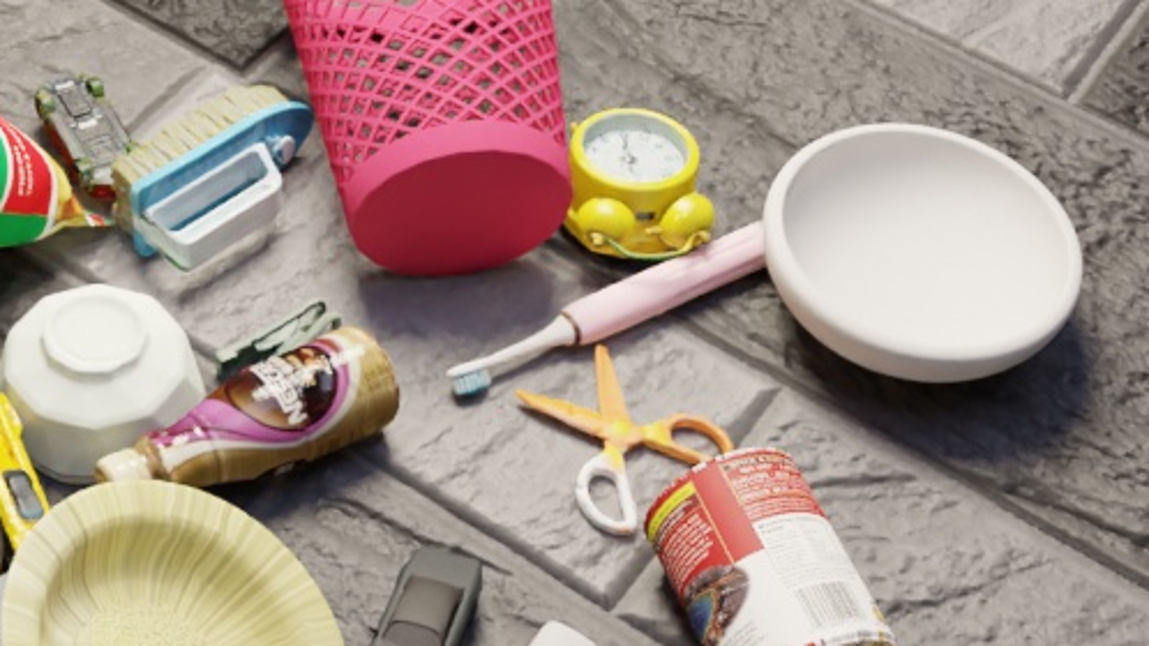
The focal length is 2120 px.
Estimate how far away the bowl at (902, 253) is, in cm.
120.7
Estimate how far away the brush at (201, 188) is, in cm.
124.1
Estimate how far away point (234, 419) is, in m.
1.09
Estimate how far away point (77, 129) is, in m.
1.25
